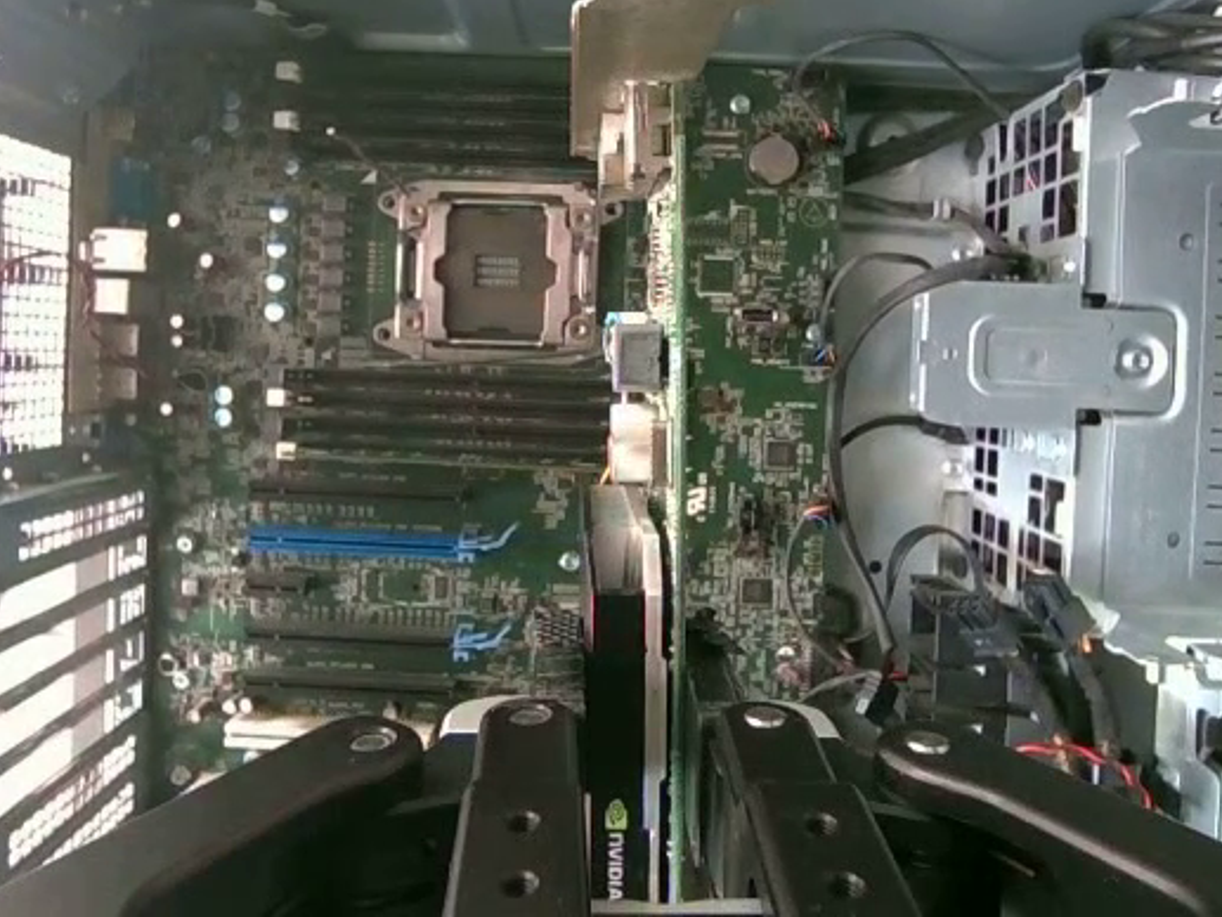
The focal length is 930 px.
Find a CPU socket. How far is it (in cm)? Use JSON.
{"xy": [492, 254], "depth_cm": 39.1}
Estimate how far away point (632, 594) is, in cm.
12.7
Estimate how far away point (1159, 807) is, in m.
0.306
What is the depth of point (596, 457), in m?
0.389
